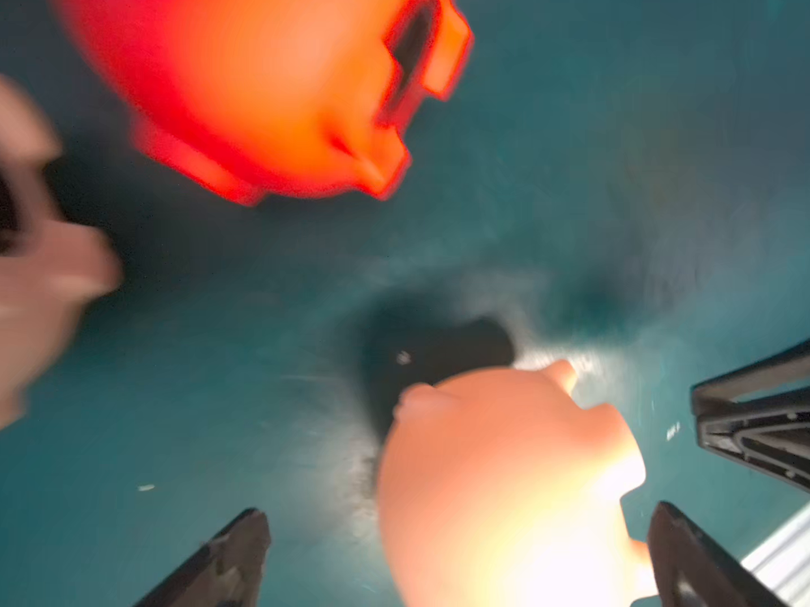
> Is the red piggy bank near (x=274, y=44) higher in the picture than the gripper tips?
Yes.
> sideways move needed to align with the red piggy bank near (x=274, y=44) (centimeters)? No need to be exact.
Best guess: 4 centimeters to the left.
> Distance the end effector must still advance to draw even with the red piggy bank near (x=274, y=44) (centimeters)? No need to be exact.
Estimated 4 centimeters.
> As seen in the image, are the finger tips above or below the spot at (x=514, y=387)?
In the image, the finger tips are below the spot at (x=514, y=387).
